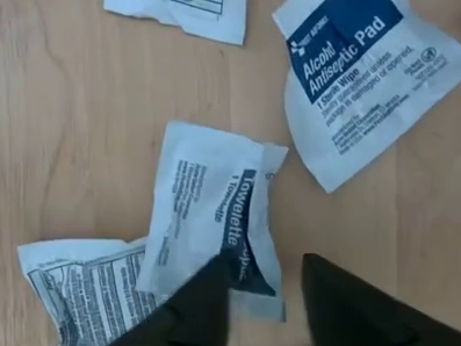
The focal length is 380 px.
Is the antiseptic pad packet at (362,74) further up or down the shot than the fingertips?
Up
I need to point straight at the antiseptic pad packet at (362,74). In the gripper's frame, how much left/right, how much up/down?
Right: 2.6 centimetres, up: 5.3 centimetres
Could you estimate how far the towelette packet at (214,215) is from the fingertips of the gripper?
Approx. 2.1 centimetres
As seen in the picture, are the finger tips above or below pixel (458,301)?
Above
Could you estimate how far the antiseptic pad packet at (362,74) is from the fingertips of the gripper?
Approx. 6.0 centimetres
